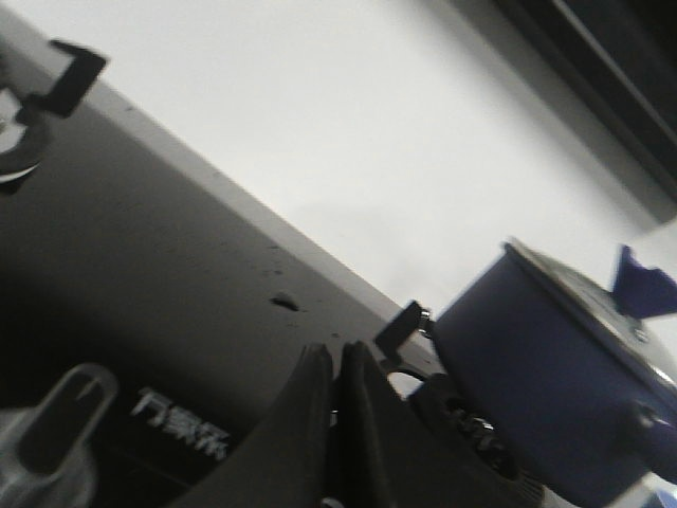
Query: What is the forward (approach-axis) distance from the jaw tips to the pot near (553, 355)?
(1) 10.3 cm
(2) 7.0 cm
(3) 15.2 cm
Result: (3)
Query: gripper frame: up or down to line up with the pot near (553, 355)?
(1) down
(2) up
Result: (1)
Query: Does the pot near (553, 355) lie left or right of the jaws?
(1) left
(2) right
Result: (2)
